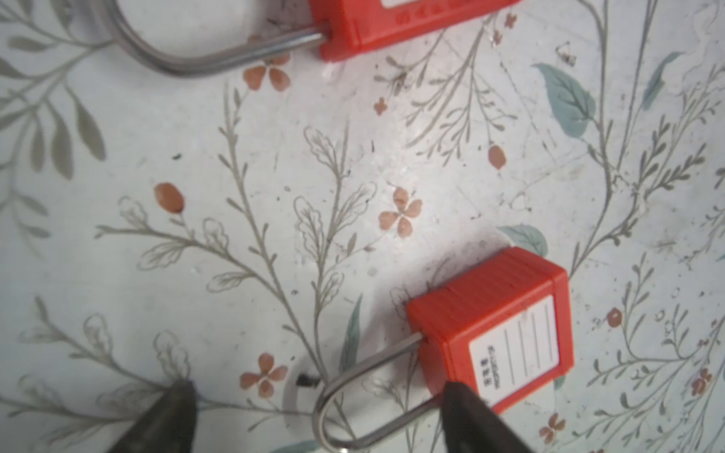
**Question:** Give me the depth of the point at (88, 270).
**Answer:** 74 millimetres

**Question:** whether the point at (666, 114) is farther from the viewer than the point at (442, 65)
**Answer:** yes

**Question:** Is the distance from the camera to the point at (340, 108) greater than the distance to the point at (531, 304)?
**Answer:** no

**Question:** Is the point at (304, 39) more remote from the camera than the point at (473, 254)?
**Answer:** no

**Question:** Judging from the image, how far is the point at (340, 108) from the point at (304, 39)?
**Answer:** 20 millimetres

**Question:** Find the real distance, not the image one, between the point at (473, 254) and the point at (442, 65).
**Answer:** 59 millimetres

